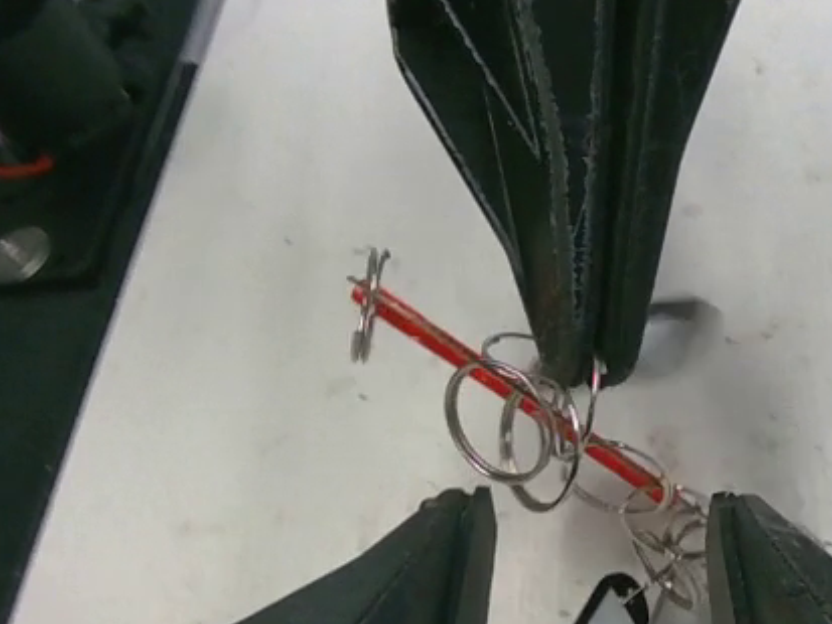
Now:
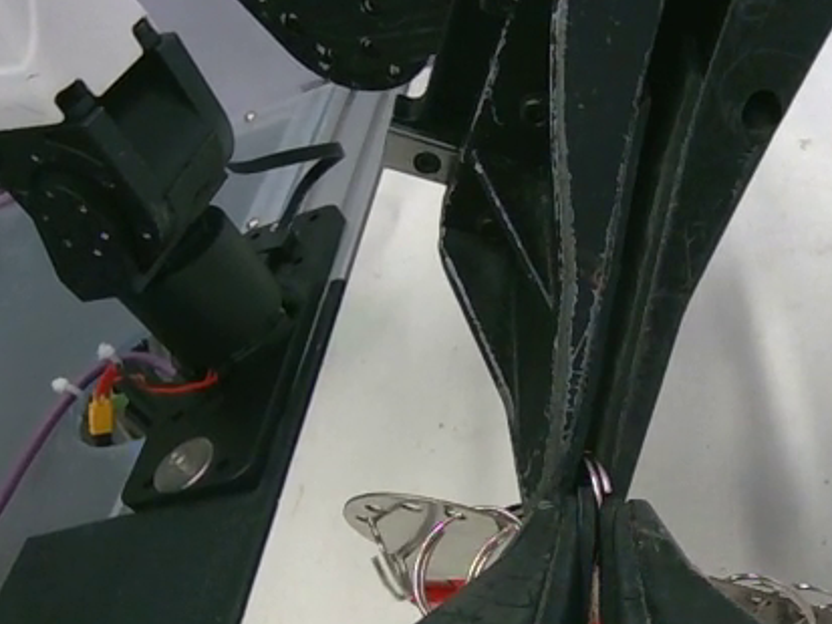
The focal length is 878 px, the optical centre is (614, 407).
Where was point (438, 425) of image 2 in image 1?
[284, 240]
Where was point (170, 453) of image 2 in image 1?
[1, 241]
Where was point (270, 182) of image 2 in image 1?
out of view
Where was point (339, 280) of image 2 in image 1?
[190, 64]
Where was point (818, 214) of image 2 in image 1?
hidden
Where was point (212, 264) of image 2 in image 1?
[43, 33]
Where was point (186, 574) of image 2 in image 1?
[21, 369]
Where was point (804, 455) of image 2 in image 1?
hidden
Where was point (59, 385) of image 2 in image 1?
out of view
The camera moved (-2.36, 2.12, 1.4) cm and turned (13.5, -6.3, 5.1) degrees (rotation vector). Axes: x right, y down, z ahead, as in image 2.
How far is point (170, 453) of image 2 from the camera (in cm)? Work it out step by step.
In image 1: (1, 241)
Lens distortion: too large to triangulate
Depth by eye ≈ 39.5 cm
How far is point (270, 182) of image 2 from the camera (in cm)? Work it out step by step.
In image 1: out of view, so can't triangulate
Depth by eye ≈ 56.6 cm
